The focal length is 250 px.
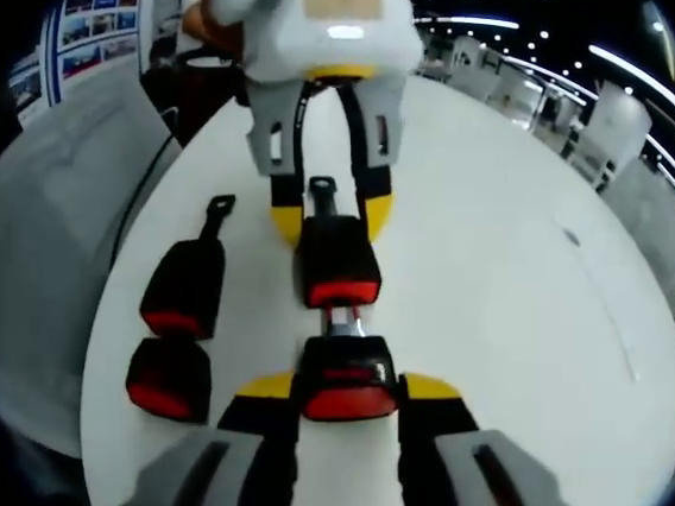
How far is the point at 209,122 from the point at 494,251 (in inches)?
21.74

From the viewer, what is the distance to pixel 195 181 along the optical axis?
10.70 inches

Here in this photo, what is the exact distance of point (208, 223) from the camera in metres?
0.213

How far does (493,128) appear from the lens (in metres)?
0.636

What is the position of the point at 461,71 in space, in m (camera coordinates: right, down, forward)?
(0.812, -1.214, 1.184)

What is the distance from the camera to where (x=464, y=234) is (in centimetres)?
24.2

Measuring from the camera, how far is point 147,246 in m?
0.196

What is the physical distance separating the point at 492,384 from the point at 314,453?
0.130 metres

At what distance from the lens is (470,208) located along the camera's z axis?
27.7cm

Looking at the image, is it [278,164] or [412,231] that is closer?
[278,164]

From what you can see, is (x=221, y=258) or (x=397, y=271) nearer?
(x=221, y=258)

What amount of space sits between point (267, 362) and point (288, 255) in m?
0.090

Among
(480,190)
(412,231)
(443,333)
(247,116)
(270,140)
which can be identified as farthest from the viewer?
(247,116)

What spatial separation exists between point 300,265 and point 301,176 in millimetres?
72

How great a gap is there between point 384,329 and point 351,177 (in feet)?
0.629

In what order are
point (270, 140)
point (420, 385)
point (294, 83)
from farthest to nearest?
point (270, 140)
point (294, 83)
point (420, 385)

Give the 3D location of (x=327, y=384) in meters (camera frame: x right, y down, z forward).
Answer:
(-0.005, 0.061, 0.106)

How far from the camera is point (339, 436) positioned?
0.378ft

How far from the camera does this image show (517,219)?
28.0 centimetres

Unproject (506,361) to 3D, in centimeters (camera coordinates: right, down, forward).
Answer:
(13.2, 8.3, 14.9)

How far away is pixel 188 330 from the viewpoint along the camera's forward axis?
0.132m

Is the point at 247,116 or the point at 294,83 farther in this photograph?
the point at 247,116

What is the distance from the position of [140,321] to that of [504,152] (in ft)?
2.340
